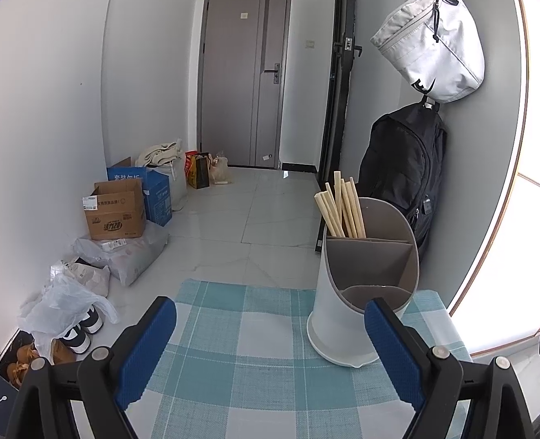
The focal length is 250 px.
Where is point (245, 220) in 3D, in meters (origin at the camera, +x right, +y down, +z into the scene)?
(-0.148, 0.005, 1.542)

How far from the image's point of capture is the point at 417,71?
371 mm

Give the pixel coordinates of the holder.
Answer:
(363,282)

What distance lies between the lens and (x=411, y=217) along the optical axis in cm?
47.9

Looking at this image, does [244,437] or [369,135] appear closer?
[244,437]

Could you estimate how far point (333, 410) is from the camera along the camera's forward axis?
0.212 metres

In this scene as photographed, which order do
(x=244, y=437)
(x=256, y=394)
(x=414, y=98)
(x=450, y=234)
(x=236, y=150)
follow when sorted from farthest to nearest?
(x=236, y=150) > (x=414, y=98) > (x=450, y=234) > (x=256, y=394) > (x=244, y=437)

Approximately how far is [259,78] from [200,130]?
81.6 cm

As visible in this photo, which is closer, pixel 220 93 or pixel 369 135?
pixel 369 135

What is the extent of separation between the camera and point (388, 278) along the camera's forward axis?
277mm

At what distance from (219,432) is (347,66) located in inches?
44.36

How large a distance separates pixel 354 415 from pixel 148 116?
189.6 centimetres

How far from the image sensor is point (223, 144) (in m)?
2.548

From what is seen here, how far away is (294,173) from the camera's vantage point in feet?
8.372

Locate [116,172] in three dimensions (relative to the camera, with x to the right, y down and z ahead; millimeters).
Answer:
(-810, -260, 1141)

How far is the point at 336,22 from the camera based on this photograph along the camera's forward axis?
5.614 feet

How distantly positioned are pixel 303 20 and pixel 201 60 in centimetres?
108.7

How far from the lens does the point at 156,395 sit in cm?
20.6
